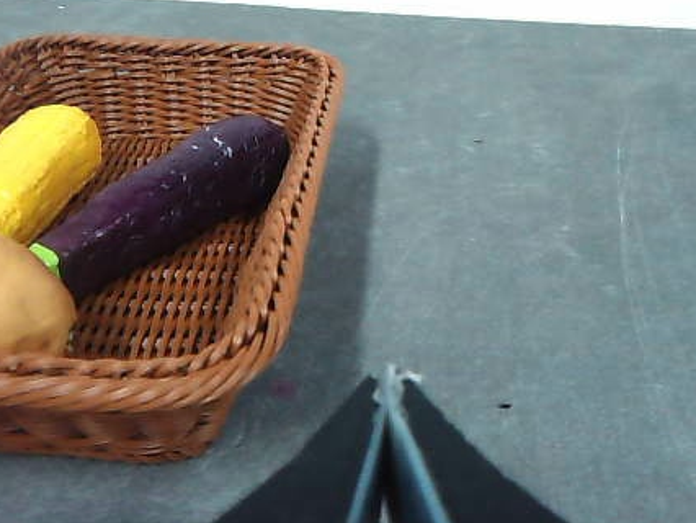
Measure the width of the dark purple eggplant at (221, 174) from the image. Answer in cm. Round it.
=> I'd say 4cm.
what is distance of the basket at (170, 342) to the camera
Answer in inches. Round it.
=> Its depth is about 12in.
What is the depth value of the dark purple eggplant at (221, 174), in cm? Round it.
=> Roughly 35cm.
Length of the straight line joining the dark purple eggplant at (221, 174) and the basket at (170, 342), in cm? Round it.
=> Straight line: 9cm.
